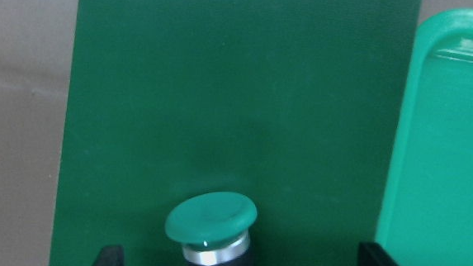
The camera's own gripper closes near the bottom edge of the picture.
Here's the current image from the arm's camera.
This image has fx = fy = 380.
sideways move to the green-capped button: 13 millimetres left
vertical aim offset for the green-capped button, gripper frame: 15 millimetres up
